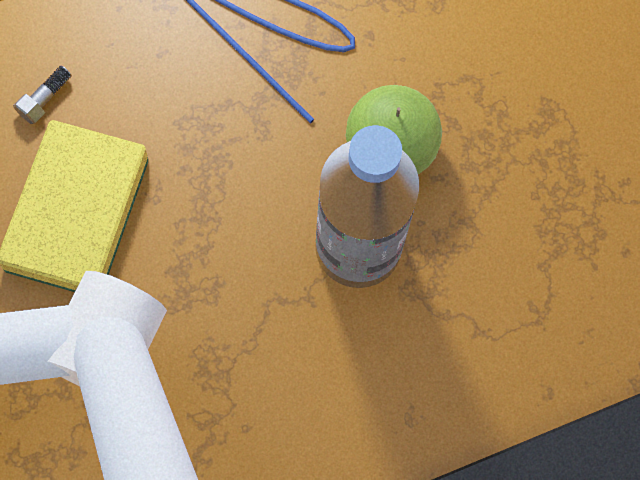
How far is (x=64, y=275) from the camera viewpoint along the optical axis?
843 millimetres

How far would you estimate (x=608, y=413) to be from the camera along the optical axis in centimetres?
83.7

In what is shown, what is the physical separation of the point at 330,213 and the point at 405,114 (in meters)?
0.121

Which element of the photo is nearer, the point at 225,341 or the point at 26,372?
the point at 26,372

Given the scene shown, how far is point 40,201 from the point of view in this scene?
85.9 cm

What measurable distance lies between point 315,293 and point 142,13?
0.823 ft

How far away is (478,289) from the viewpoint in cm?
87.4

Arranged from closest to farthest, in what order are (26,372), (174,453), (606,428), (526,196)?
(174,453) < (26,372) < (606,428) < (526,196)

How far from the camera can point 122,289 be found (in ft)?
2.422

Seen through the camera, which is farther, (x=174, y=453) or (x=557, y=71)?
(x=557, y=71)

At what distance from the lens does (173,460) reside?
1.931 feet

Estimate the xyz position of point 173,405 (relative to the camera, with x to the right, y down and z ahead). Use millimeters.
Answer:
(-98, 111, 843)

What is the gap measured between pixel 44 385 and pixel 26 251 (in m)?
0.091

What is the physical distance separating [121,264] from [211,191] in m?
0.082

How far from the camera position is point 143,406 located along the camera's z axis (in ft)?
2.079

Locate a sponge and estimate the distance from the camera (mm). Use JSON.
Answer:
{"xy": [73, 206], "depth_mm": 859}

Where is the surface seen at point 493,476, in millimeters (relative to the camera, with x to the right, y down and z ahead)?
(113, 154, 822)

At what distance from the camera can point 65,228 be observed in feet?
2.801
